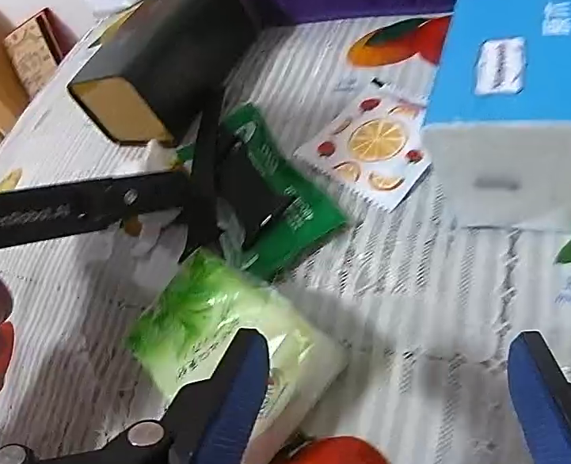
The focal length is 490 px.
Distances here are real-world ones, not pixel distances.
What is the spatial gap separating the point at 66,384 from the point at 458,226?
0.206 m

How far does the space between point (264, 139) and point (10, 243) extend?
5.53 inches

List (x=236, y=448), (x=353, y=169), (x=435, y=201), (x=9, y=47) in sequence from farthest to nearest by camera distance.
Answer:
(x=9, y=47) > (x=353, y=169) > (x=435, y=201) > (x=236, y=448)

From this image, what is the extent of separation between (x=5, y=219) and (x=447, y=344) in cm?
16.1

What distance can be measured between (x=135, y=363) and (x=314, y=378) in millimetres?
101

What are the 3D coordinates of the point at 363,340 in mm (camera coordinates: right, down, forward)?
(27, 39, 170)

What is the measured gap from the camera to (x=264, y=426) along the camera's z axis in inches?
5.74

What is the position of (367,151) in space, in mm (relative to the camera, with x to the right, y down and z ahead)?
(37, -37, 222)

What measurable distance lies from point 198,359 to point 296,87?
7.11 inches

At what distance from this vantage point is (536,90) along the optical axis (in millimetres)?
126

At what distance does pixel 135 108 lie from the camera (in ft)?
0.934

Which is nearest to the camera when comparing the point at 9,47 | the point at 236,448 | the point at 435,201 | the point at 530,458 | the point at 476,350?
the point at 236,448

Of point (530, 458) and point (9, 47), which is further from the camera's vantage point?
point (9, 47)

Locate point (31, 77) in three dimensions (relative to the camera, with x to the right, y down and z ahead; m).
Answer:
(-0.559, -0.312, 0.907)

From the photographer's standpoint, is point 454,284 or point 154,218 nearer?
point 454,284

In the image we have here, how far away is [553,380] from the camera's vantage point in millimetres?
85

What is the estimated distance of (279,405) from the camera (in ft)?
0.483

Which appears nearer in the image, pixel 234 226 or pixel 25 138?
pixel 234 226

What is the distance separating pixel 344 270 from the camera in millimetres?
191

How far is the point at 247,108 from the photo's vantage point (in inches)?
11.19

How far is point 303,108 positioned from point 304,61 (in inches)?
1.88

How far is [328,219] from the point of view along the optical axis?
204 mm

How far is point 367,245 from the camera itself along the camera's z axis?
193 millimetres
